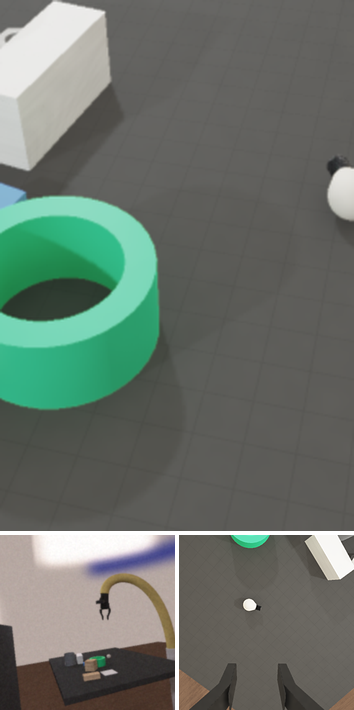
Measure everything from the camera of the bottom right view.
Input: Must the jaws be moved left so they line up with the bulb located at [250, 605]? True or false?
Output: true
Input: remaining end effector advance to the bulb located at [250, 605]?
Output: 27.3 centimetres
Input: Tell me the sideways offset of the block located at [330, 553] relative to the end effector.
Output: 16.2 centimetres to the right
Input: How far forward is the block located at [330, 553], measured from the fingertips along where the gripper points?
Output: 26.6 centimetres
